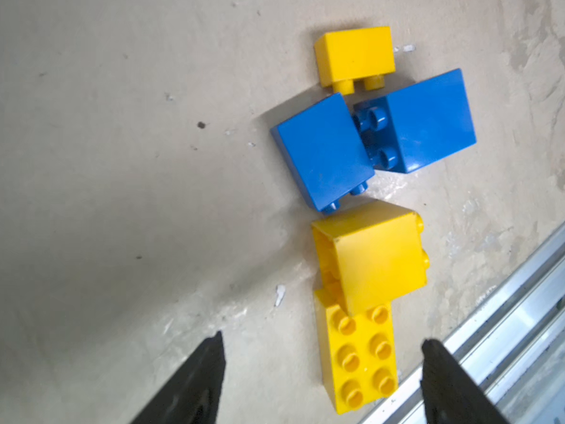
1. Would turning the camera right reduce the error in centring the blue lego at pixel (414, 126)?
yes
2. Would the horizontal pixel coordinate of the centre be larger than that of the yellow brick at pixel (373, 259)?
no
